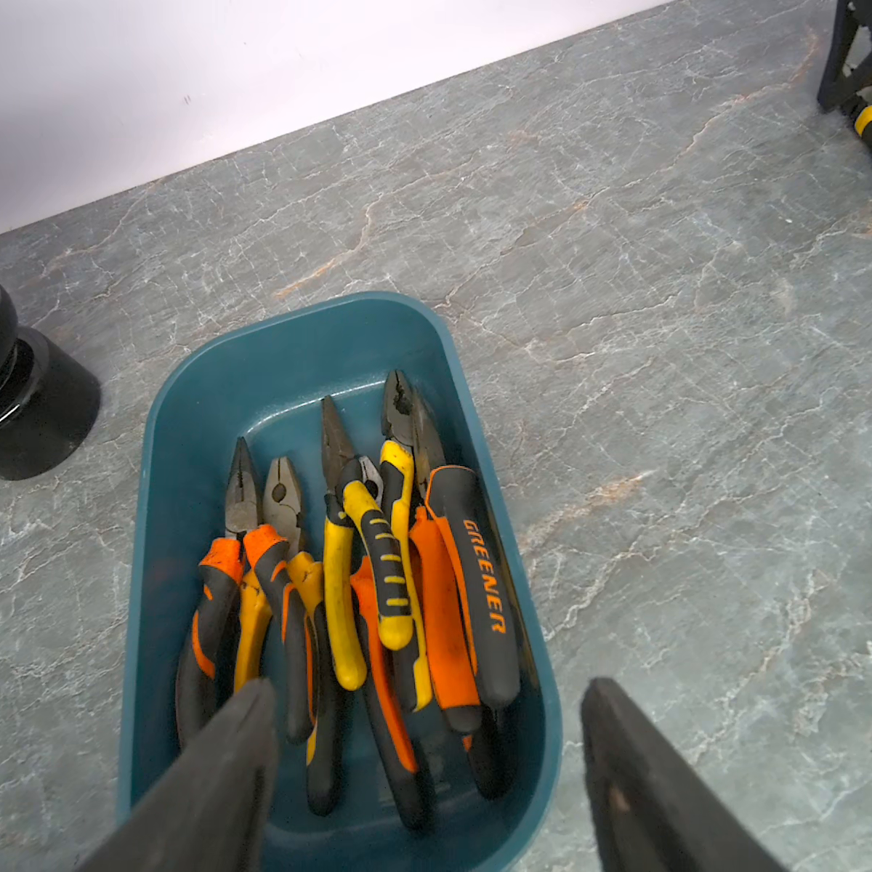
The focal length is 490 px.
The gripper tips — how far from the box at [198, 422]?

23.1 centimeters

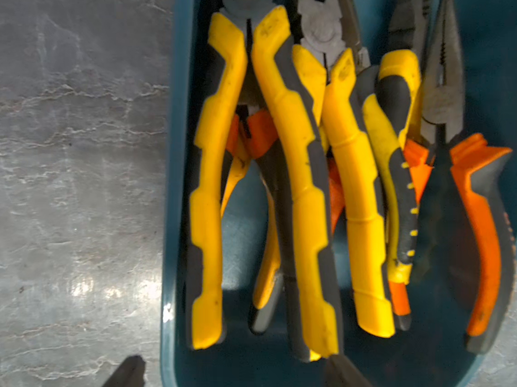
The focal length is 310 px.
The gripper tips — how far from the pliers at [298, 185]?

6.7 centimeters

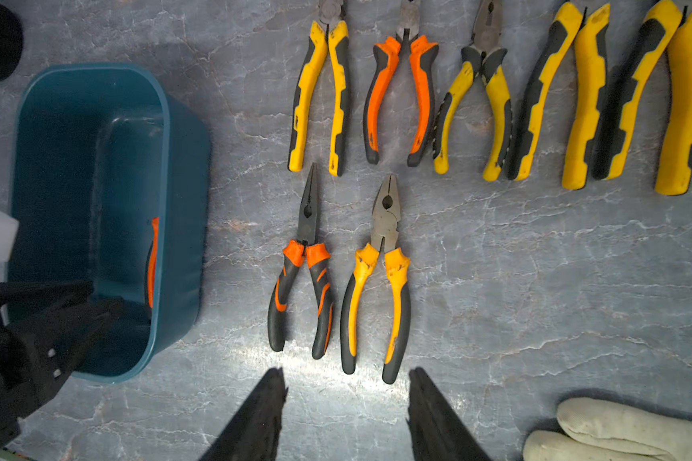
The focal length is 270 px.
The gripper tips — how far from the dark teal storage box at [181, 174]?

21.5 centimeters

